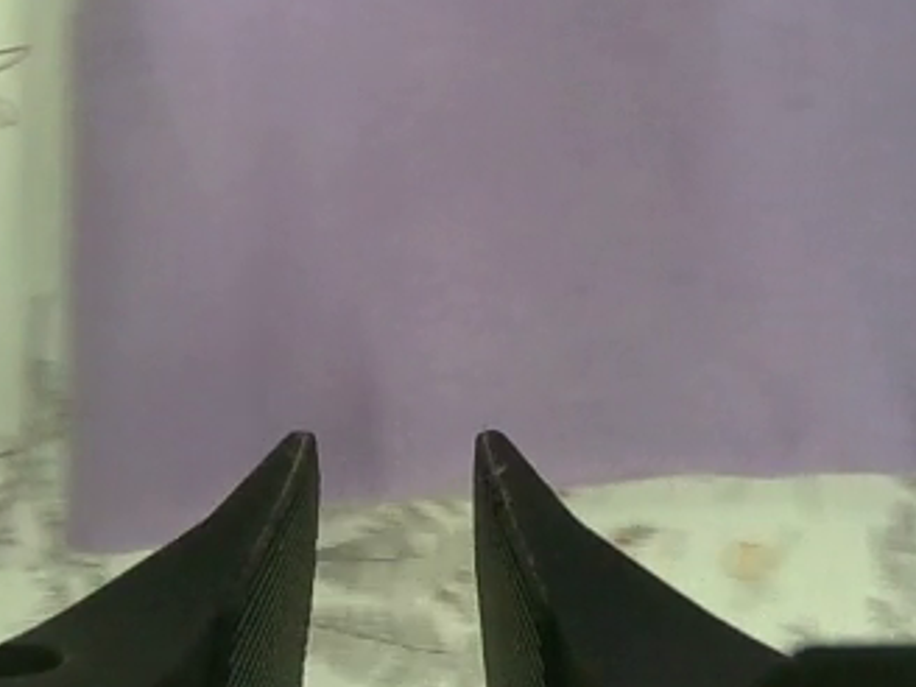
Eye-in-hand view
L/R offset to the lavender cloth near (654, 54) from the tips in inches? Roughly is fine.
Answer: 2 inches right
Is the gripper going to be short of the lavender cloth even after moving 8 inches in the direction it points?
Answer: No
